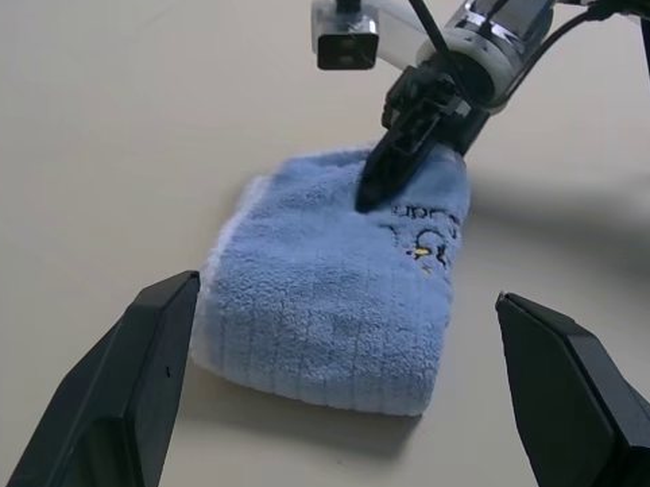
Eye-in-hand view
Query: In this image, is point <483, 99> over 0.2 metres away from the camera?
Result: yes
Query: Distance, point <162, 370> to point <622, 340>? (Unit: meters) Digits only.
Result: 0.267
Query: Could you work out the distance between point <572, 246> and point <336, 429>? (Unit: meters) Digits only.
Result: 0.194
